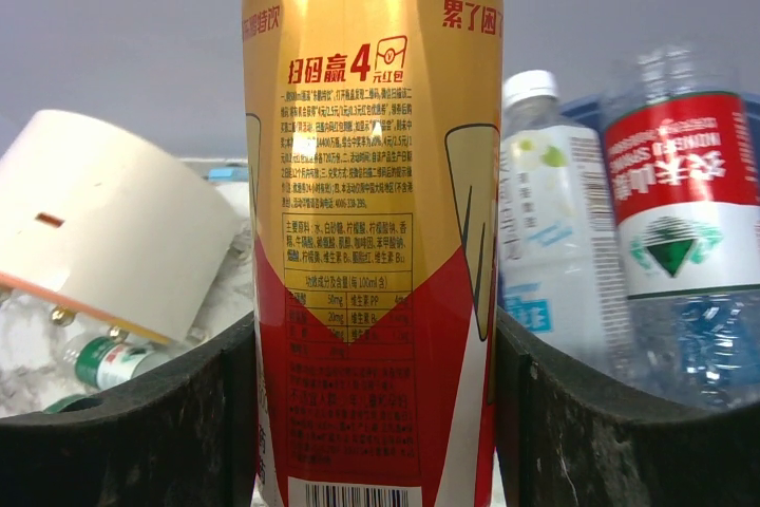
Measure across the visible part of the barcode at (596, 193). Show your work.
Actual size ≈ 2.9 cm
Endpoints: (592, 173), (604, 230)
Size in the image = √((604 - 592)² + (230 - 173)²) = 58 px
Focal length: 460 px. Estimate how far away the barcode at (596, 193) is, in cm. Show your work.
Distance from the camera = focal length × actual size / size in the image = 460 × 2.9 / 58 = 23.0 cm
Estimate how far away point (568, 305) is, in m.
0.223
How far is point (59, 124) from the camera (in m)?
0.439
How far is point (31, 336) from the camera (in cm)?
66.5
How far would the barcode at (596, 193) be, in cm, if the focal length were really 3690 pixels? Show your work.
Distance from the camera = focal length × actual size / size in the image = 3690 × 2.9 / 58 = 184.5 cm
